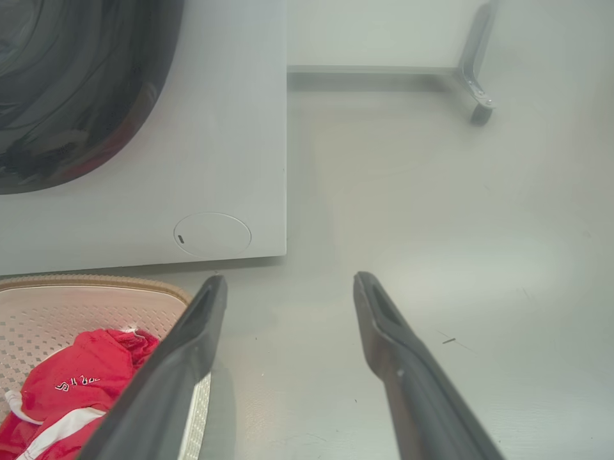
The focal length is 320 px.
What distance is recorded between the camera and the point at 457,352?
41.6cm

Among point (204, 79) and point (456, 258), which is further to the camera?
point (456, 258)

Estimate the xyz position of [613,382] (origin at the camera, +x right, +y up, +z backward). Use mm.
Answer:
(355, -176, -361)

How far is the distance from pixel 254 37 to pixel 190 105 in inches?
3.48

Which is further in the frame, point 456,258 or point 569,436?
point 456,258

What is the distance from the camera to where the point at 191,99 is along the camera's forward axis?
12.21 inches

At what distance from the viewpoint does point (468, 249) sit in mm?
526

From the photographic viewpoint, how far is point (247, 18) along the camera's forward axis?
26.8 cm

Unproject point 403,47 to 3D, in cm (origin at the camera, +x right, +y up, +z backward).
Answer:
(27.1, 51.7, -95.2)

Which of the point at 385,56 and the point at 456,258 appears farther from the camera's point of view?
the point at 385,56

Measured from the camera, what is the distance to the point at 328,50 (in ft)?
3.079

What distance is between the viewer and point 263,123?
13.29 inches

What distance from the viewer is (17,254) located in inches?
17.13

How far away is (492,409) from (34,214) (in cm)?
61.8

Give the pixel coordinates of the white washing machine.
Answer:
[234,159]

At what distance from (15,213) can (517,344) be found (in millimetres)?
670

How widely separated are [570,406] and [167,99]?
21.42 inches

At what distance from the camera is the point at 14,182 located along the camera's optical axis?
0.306 metres
